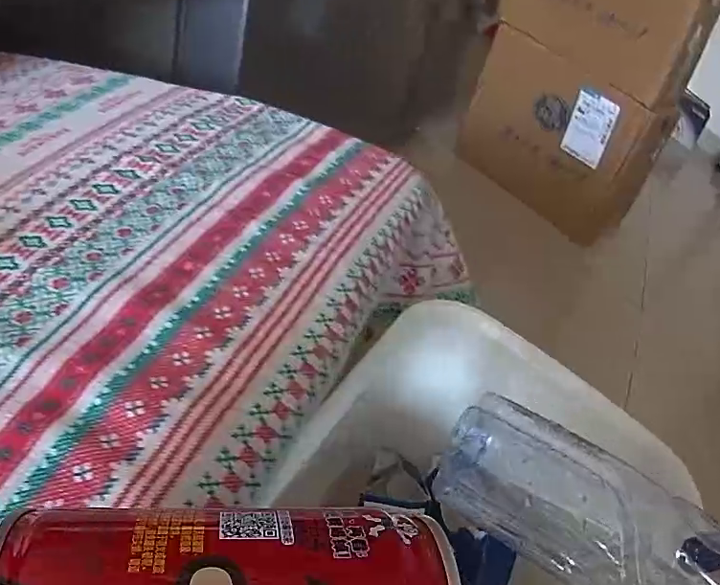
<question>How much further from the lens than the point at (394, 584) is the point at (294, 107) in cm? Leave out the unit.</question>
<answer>55.8</answer>
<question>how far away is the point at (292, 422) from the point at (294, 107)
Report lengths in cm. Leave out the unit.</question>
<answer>50.7</answer>
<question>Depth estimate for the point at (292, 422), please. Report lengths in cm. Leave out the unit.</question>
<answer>20.2</answer>
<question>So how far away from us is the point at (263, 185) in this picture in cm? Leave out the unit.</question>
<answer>30.3</answer>
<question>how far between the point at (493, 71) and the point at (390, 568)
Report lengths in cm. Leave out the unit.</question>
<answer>111.1</answer>
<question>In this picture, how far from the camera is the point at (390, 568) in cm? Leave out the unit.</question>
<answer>8.3</answer>
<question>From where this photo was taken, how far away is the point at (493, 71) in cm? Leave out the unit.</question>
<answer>105.7</answer>
